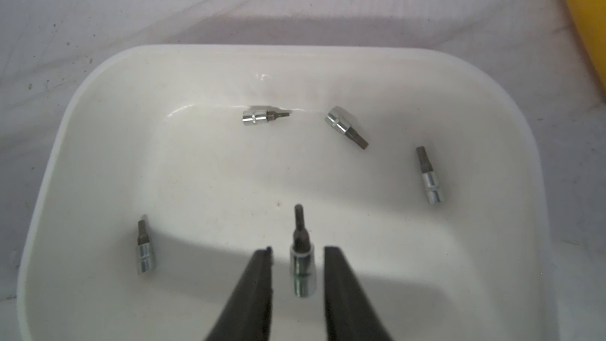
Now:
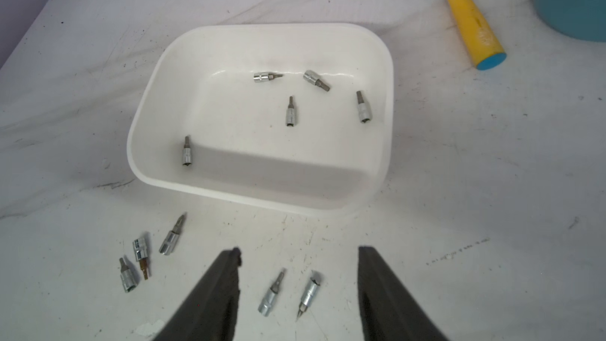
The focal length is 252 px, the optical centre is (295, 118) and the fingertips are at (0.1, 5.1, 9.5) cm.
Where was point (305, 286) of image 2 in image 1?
out of view
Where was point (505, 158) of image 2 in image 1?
out of view
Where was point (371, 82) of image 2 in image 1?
[444, 135]
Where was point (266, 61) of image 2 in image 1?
[262, 92]
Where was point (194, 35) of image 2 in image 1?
[127, 62]
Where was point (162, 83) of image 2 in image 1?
[80, 141]
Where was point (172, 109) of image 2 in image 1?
[110, 177]
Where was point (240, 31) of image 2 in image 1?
[212, 54]
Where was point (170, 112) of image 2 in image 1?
[107, 181]
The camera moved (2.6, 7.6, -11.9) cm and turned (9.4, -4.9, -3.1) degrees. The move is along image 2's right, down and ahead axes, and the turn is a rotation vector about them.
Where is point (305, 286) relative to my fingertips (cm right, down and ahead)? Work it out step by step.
In image 1: out of view, so can't triangulate
Estimated depth ~ 22.5 cm
Right of the camera ~ 0.9 cm
Down from the camera ~ 14.0 cm
Offset = (right, down, depth) - fingertips = (0.9, 14.0, 22.5) - (0.1, 5.1, 9.5) = (0.8, 8.9, 13.0) cm
Would closing now pinch that exact spot? no
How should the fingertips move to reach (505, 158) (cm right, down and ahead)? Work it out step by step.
In image 1: out of view, so can't triangulate
Estimated depth ~ 22.5 cm
Right of the camera ~ 18.8 cm
Down from the camera ~ 3.4 cm
Offset = (right, down, depth) - fingertips = (18.8, 3.4, 22.5) - (0.1, 5.1, 9.5) = (18.7, -1.7, 13.0) cm
Would closing now pinch that exact spot? no
